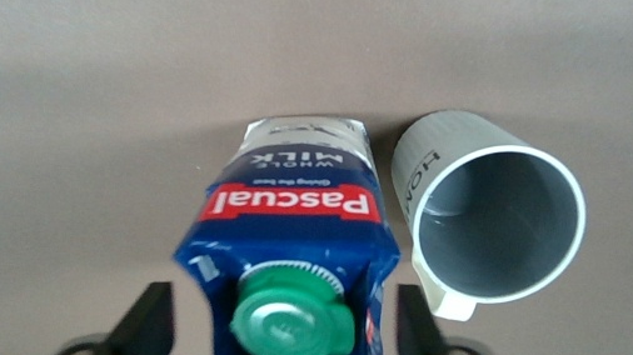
Q: Relative move from jaws to the upright milk? A rough figure will do. Use a full sentence.
A: From the current fingertip position, the upright milk is reached by moving 0.00 meters to the right, 0.03 meters up and 0.03 meters back.
